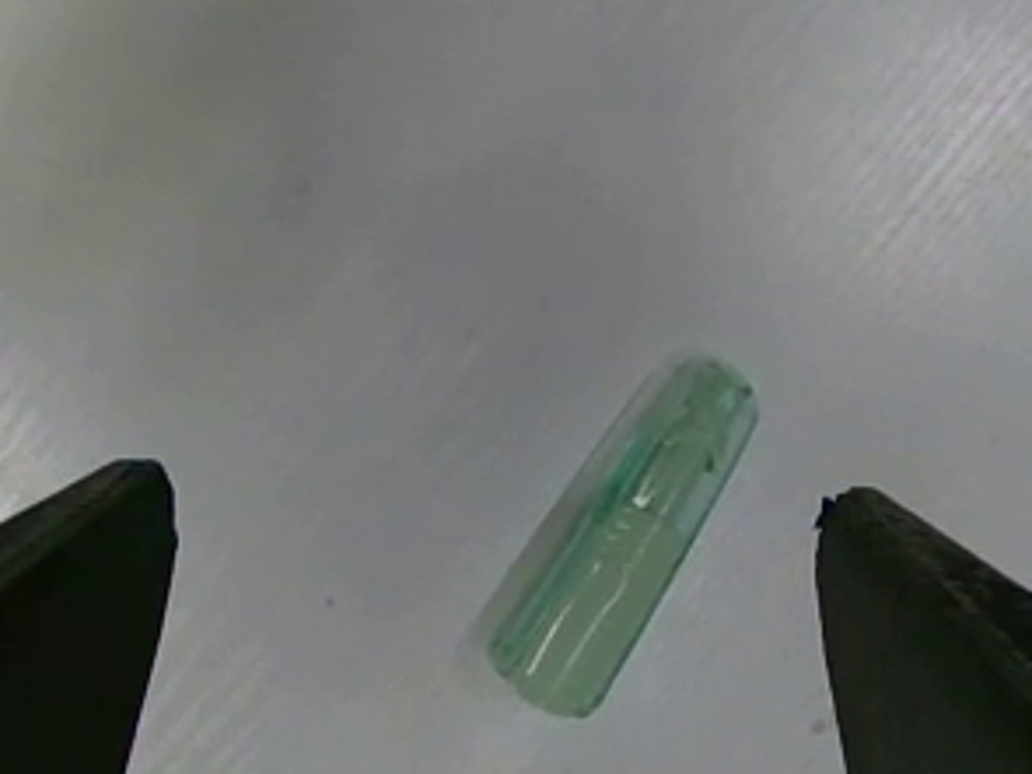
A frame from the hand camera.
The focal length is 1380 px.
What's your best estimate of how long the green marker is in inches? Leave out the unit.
3.4
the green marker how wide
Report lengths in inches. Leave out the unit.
1.2
